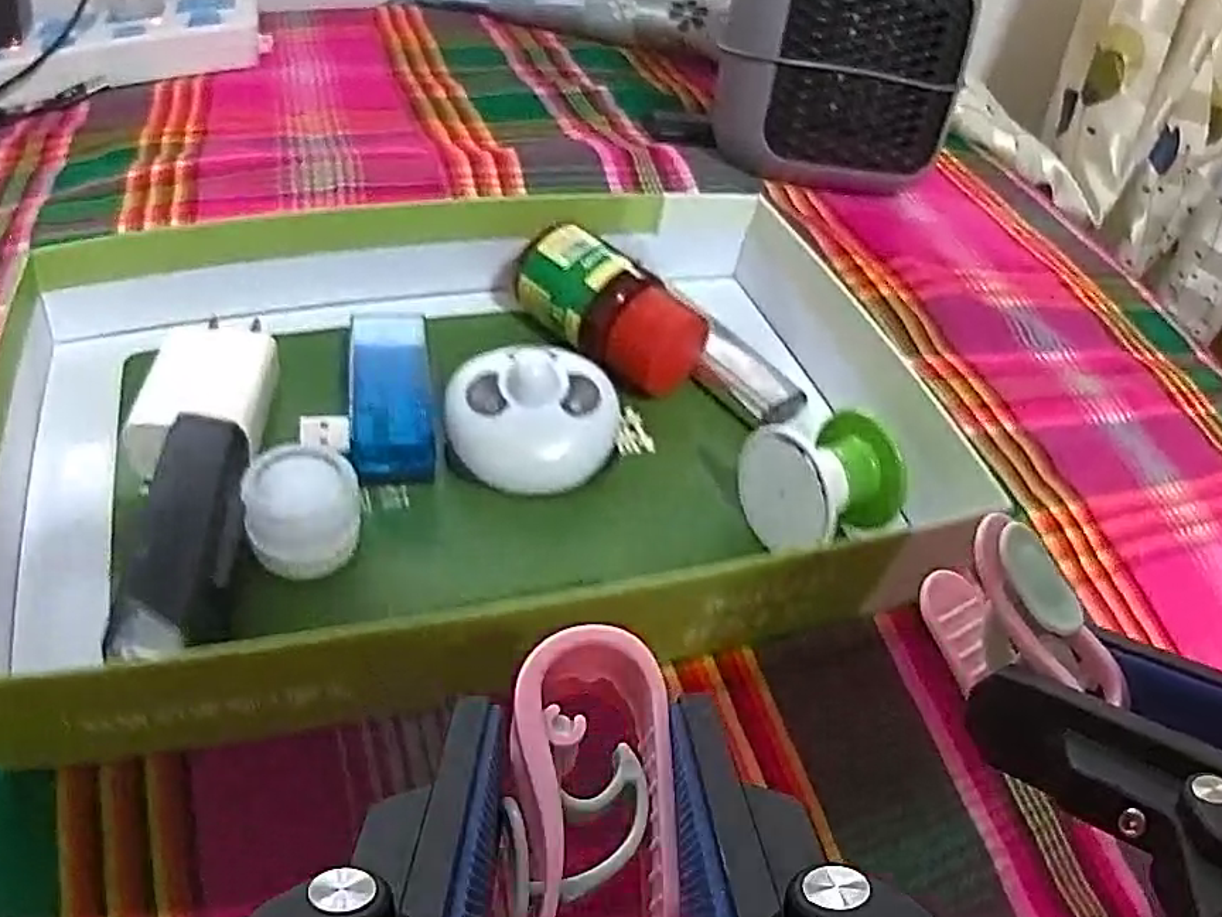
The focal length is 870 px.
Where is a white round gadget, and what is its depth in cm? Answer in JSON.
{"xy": [535, 419], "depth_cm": 21.6}
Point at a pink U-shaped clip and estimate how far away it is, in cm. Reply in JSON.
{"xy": [590, 655], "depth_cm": 12.2}
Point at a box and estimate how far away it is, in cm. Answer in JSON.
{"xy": [24, 681], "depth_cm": 12.8}
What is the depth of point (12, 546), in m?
0.179
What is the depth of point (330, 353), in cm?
24.8
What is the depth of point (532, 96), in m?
0.410
